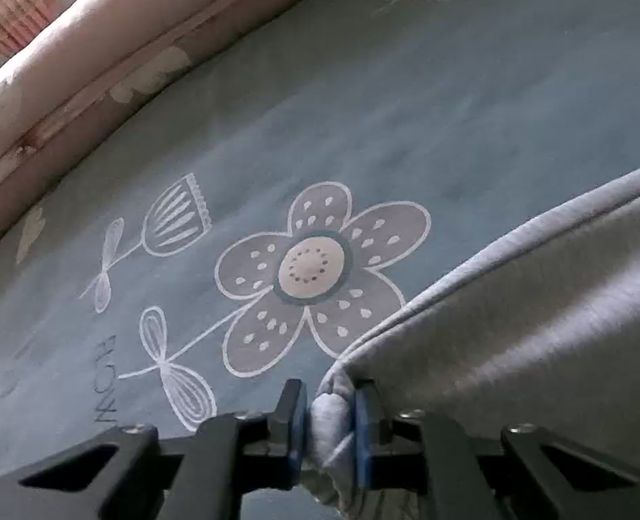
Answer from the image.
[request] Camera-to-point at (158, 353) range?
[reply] 358 mm
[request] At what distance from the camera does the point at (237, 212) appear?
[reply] 400 mm
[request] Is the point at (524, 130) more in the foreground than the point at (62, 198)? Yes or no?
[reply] Yes
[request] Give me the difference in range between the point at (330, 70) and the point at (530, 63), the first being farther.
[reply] 121 mm
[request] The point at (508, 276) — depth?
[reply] 147 mm
